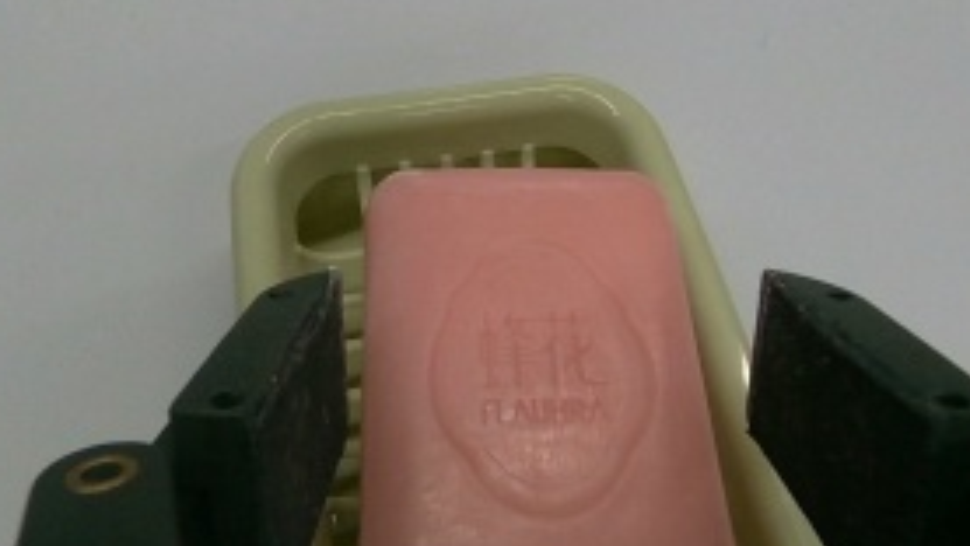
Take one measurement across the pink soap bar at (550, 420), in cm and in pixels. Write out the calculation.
Real size: about 4.4 cm
Edges: (365, 420), (709, 420)
Apparent size = 709 - 365 = 344 px
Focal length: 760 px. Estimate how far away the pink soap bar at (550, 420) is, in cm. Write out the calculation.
Depth = focal length * real size / apparent size = 760 * 4.4 / 344 = 9.7 cm
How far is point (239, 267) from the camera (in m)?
0.13
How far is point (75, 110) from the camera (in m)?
0.18
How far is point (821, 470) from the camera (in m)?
0.08
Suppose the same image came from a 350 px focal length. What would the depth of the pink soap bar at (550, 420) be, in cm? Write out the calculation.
Depth = focal length * real size / apparent size = 350 * 4.4 / 344 = 4.5 cm
